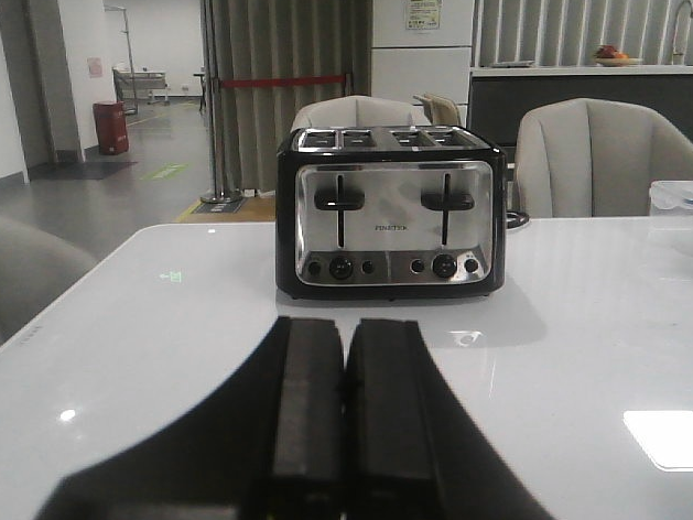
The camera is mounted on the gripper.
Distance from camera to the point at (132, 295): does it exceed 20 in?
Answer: yep
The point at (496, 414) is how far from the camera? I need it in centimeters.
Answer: 43.1
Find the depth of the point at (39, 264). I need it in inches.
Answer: 28.3
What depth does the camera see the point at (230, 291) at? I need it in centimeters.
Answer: 66.3
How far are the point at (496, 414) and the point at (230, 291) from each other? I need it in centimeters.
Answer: 35.7
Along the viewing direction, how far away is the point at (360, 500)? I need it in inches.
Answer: 2.9
